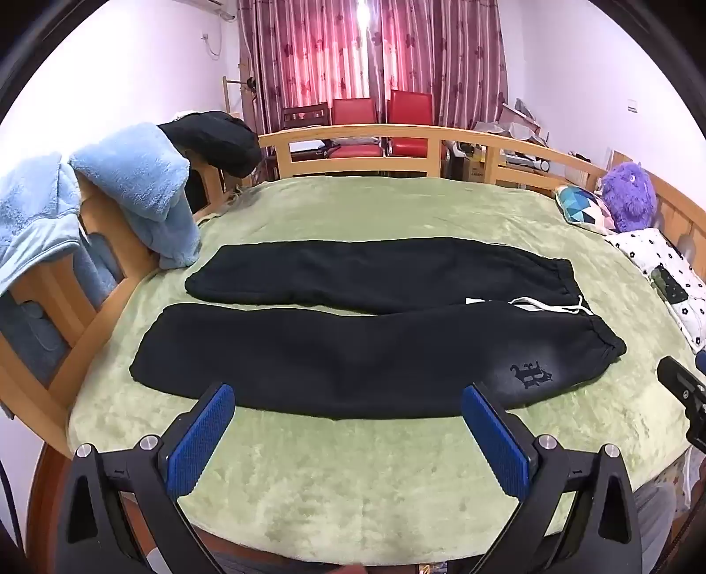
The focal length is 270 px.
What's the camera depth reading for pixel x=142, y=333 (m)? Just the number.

0.461

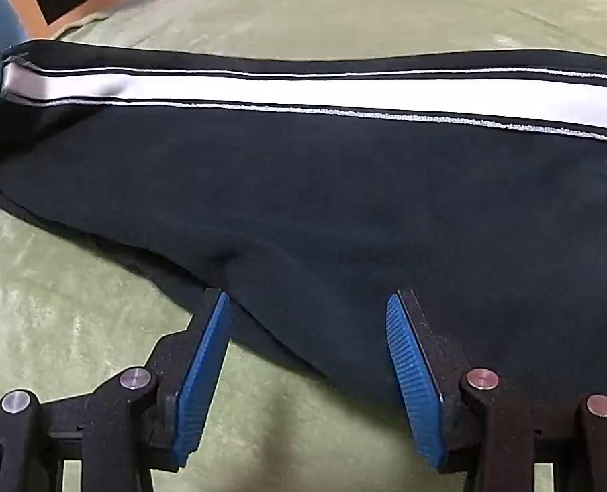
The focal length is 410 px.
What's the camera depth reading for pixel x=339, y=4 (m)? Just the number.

0.464

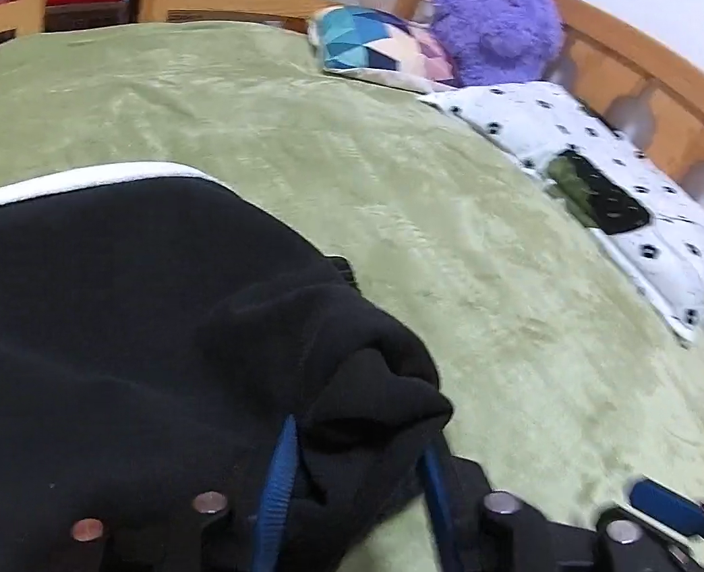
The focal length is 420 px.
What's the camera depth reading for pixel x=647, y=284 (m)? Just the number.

0.501

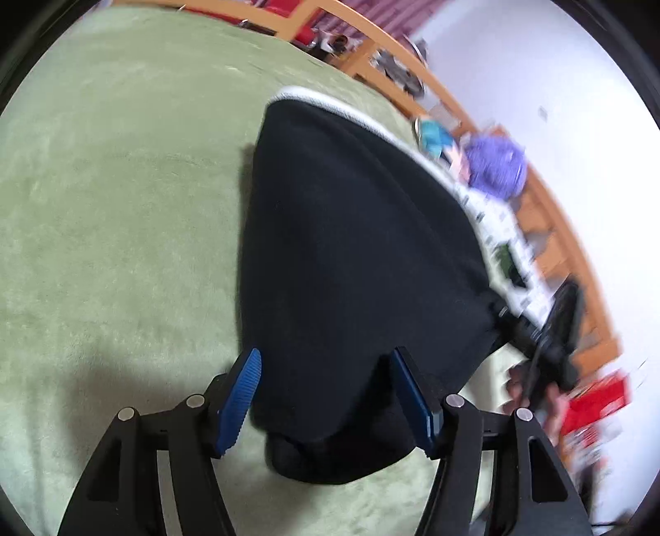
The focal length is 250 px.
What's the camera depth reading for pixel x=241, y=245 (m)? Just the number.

0.174

